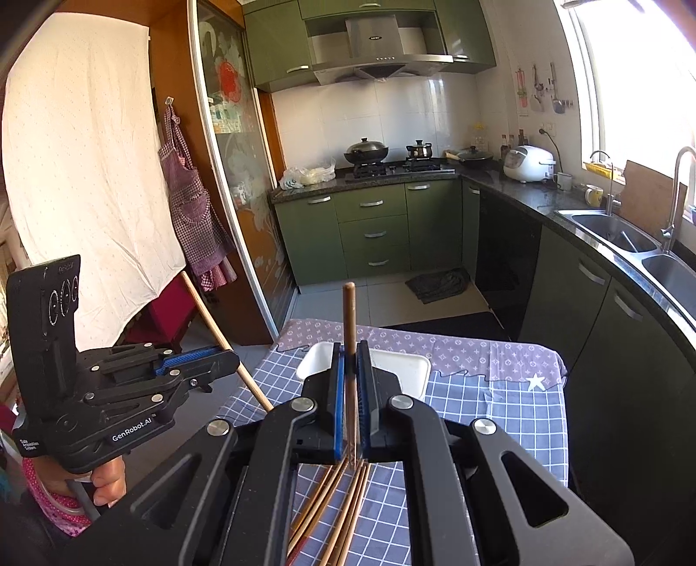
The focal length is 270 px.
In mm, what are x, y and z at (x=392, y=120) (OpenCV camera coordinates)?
(371, -1344, 1838)

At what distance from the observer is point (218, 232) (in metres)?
1.242

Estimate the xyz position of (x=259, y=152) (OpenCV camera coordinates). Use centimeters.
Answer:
(-58.3, -91.4, 158.4)

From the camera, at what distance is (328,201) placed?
169.4 cm

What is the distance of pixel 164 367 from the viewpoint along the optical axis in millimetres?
144

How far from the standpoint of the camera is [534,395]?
13.39 inches

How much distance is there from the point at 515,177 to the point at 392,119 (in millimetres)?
1120

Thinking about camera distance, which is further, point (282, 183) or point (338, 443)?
point (282, 183)

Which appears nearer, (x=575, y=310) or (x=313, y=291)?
(x=575, y=310)

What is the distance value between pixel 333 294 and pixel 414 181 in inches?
40.11

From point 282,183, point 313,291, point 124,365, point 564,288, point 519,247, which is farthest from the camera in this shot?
point 313,291

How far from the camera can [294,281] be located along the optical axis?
2106mm

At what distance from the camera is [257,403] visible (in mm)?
445

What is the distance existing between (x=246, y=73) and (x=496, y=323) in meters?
2.325

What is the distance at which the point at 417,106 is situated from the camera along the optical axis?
176.3 cm

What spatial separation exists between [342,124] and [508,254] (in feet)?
5.208

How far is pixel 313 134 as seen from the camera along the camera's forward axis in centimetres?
191.4
